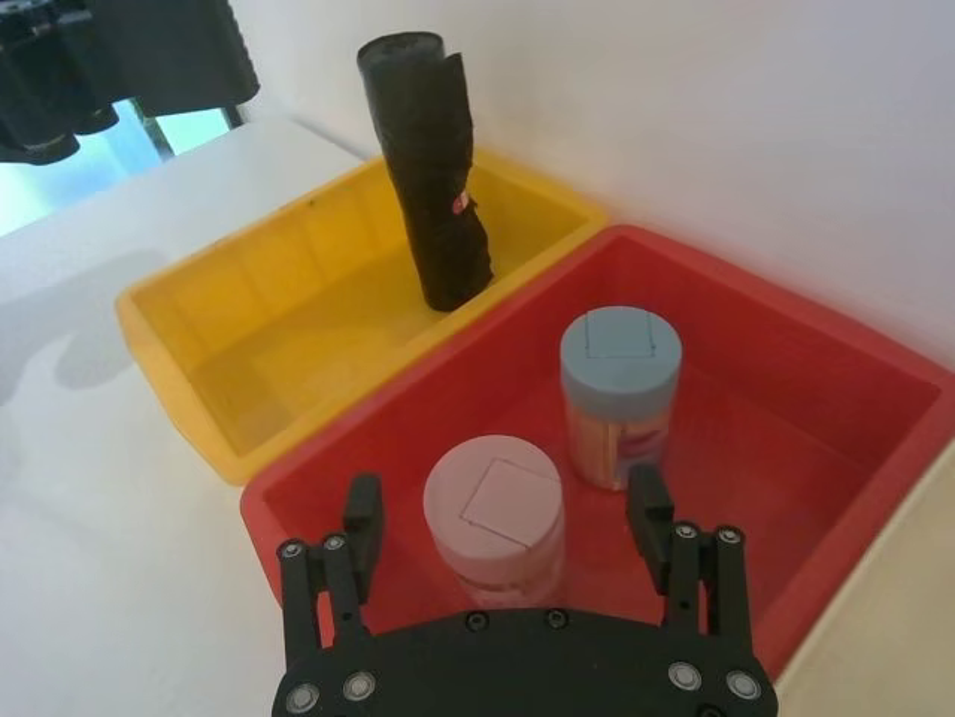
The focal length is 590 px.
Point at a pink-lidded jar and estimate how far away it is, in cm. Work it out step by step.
Position in the image: (493, 513)
Opposite edges: (493, 435), (493, 599)
Size in the image = 599 − 435 = 164 px
True size ≈ 5.9 cm
Distance = focal length × true size / size in the image = 590 × 5.9 / 164 = 21.2 cm
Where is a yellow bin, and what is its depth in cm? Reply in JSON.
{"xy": [226, 351], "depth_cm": 39.7}
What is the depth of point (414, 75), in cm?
27.4
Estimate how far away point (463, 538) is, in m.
0.198
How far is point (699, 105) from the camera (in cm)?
27.6
